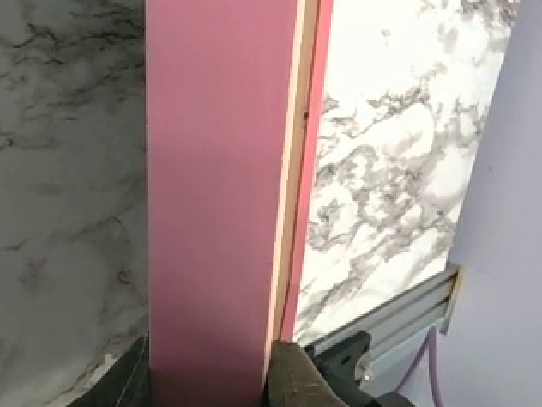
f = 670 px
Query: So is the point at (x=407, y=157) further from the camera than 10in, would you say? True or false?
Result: true
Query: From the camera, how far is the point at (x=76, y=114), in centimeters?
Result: 30.9cm
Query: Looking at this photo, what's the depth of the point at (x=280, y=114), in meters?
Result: 0.098m
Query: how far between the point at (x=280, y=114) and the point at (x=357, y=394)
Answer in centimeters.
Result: 49.8cm
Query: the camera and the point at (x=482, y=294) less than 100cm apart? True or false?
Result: true
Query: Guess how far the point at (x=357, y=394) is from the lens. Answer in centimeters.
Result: 55.9cm
